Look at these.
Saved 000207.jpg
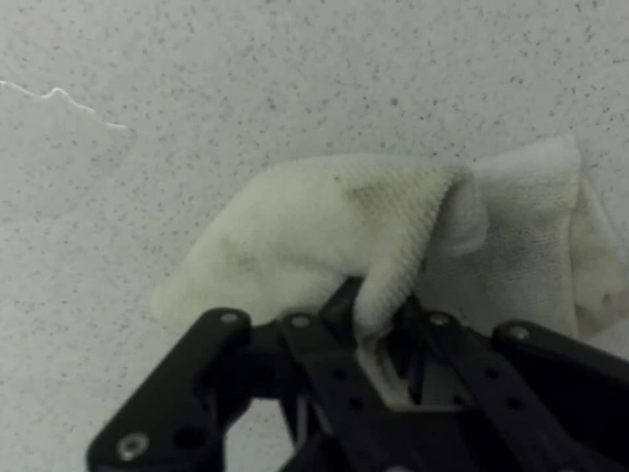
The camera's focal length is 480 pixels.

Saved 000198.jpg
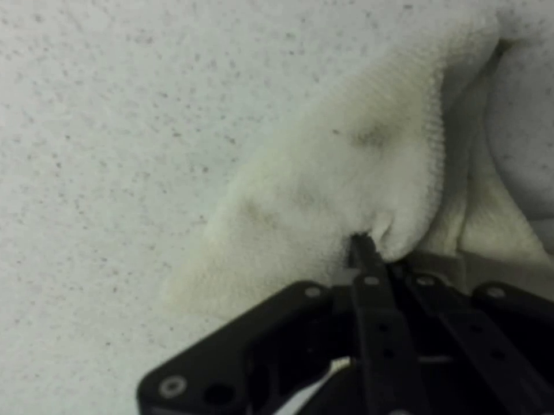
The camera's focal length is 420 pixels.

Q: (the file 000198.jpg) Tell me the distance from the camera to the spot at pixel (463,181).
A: I'd say 14.9cm.
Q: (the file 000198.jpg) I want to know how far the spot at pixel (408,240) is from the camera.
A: It's about 14.7cm away.
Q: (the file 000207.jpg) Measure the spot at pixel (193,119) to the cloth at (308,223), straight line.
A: The distance is about 7.0cm.
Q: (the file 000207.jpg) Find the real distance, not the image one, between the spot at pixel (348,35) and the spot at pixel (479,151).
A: Just about 7.2cm.
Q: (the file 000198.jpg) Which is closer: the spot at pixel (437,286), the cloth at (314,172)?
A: It's the spot at pixel (437,286).
